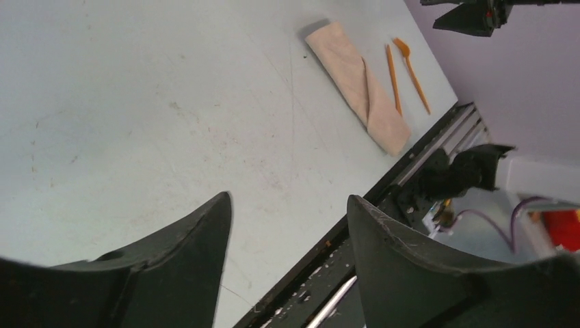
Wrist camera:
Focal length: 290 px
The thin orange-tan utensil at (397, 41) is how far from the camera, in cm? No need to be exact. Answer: From the lens, the thin orange-tan utensil at (397, 41) is about 62 cm away.
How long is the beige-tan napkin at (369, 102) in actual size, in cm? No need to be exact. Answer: The maximum extent of the beige-tan napkin at (369, 102) is roughly 25 cm.
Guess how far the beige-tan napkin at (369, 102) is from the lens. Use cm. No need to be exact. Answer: The camera is separated from the beige-tan napkin at (369, 102) by 52 cm.
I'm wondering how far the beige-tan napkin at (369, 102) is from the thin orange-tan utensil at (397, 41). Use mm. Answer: The distance of the thin orange-tan utensil at (397, 41) from the beige-tan napkin at (369, 102) is about 202 mm.
